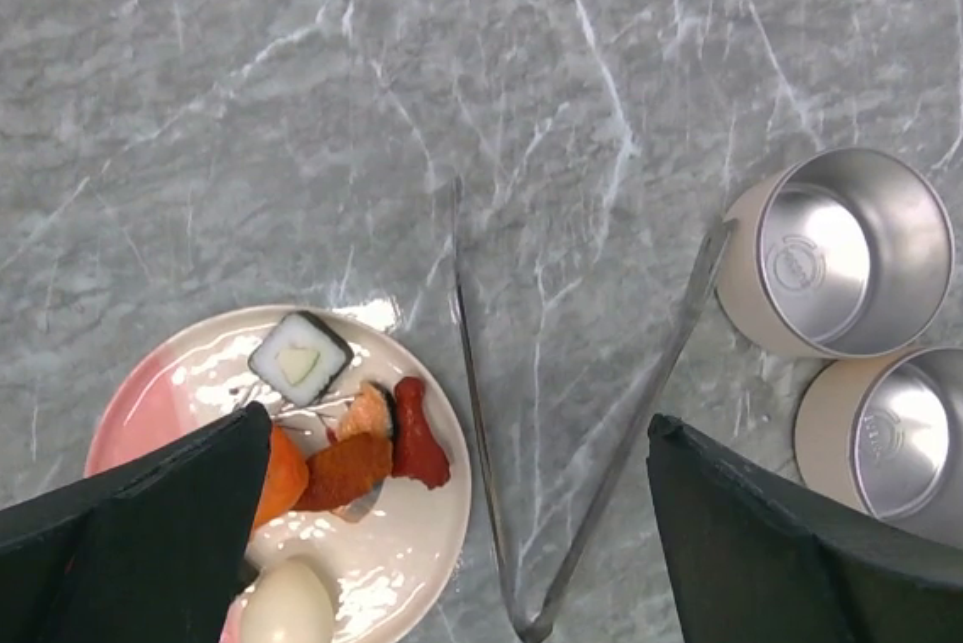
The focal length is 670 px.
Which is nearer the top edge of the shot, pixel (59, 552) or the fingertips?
The fingertips
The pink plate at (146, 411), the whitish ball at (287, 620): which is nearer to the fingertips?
The whitish ball
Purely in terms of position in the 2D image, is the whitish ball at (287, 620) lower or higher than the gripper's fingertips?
Lower
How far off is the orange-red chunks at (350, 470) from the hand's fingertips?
About 8.6 in
